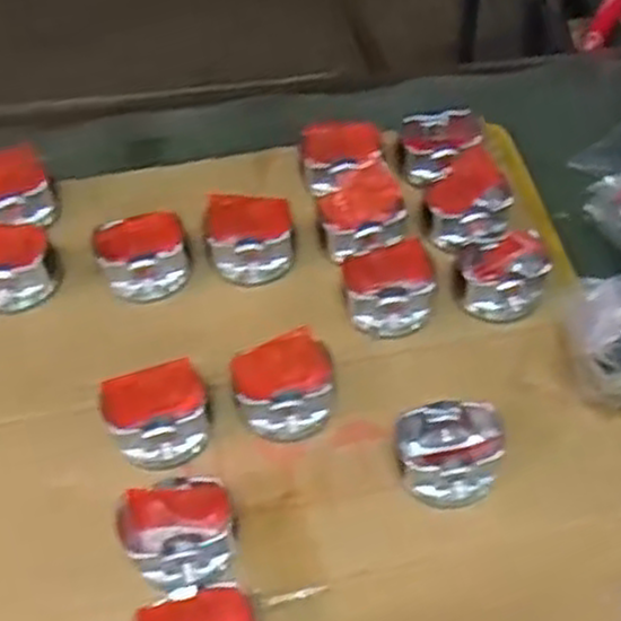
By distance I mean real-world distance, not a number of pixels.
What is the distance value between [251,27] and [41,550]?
1.909 metres

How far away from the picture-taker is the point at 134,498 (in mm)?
531

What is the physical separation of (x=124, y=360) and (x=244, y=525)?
0.173 m

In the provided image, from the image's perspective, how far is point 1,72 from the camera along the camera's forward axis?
2.212 m

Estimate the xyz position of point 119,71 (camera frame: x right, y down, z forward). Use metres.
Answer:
(-0.491, -0.614, 2.291)

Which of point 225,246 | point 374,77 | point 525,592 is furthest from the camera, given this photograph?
point 374,77

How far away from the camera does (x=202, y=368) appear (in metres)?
0.636

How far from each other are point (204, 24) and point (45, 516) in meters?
1.888

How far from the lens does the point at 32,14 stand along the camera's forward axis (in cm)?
219.5

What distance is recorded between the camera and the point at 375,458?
58.1 cm

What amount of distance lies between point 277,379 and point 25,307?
0.226m

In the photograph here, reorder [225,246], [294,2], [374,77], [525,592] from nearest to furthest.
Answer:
[525,592]
[225,246]
[374,77]
[294,2]

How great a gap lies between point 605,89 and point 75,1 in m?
1.674

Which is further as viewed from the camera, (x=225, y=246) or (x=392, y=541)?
(x=225, y=246)

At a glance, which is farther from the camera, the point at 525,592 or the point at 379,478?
the point at 379,478

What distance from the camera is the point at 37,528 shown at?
56.9 cm

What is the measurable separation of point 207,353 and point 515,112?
1.355 feet

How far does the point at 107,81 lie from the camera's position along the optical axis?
2.299 metres

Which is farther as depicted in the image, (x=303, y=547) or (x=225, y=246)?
(x=225, y=246)

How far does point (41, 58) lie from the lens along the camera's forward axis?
2.232 m

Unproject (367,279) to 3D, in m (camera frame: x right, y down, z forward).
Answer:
(0.044, -0.023, 0.653)

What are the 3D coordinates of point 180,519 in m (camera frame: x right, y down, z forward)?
(-0.083, 0.134, 0.548)

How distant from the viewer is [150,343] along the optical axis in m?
0.672
